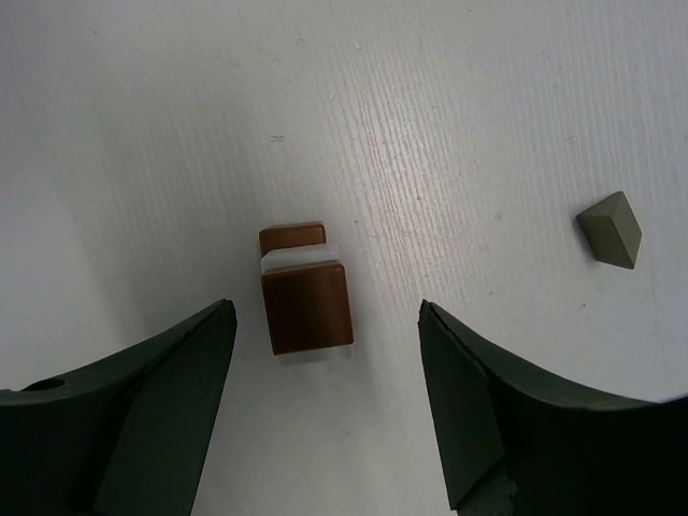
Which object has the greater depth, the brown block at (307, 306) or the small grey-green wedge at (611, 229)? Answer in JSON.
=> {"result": "small grey-green wedge"}
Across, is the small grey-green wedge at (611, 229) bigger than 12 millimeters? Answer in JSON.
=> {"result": true}
